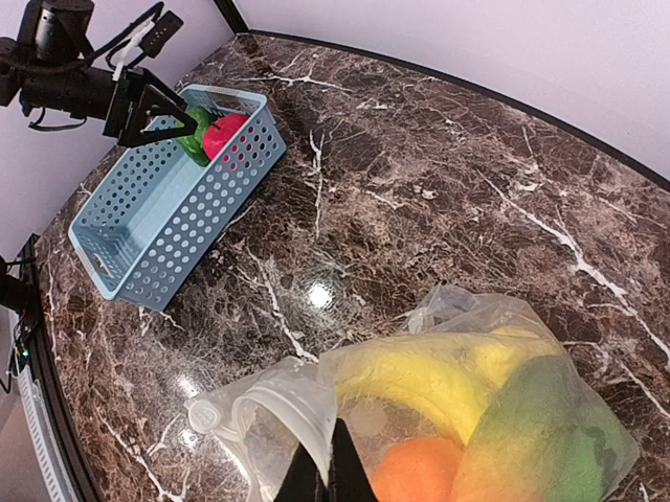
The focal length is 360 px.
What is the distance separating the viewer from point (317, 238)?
0.381m

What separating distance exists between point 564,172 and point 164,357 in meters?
0.490

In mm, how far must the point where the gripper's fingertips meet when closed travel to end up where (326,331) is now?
238

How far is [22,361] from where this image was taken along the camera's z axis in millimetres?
478

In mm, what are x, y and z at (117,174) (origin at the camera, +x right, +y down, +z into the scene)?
(-310, -116, 466)

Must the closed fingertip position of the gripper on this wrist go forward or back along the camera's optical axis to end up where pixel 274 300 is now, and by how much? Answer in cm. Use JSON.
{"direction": "forward", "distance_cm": 27.0}

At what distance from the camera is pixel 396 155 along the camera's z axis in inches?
15.60

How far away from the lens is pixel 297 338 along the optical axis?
33.6 cm

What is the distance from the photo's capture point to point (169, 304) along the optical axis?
41.0 cm

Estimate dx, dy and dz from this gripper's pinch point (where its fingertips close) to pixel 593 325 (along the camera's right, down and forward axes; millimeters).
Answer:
(230, 12, 152)

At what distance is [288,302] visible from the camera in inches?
14.07

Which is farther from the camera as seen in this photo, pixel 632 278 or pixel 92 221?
pixel 92 221

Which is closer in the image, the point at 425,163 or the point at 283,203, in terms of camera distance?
the point at 425,163

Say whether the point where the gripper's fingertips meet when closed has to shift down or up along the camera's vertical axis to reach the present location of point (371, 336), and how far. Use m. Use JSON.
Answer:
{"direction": "down", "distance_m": 0.024}

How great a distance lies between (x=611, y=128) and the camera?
301mm

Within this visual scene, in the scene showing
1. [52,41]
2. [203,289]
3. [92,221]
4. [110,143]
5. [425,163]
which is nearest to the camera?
[52,41]

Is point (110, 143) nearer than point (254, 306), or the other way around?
point (254, 306)

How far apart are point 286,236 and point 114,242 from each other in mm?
305

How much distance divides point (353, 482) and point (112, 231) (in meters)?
0.551

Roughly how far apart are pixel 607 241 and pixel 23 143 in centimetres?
99.0

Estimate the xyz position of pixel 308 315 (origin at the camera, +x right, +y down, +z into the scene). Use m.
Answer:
(-0.017, 0.061, 0.344)

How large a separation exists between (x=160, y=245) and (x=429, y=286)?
279 millimetres

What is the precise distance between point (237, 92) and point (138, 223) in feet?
0.821

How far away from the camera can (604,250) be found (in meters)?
0.267

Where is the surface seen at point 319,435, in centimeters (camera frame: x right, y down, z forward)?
(-0.1, 4.5, 8.1)

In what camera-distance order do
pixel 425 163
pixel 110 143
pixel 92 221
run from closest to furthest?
1. pixel 425 163
2. pixel 92 221
3. pixel 110 143

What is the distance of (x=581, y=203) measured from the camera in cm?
29.4
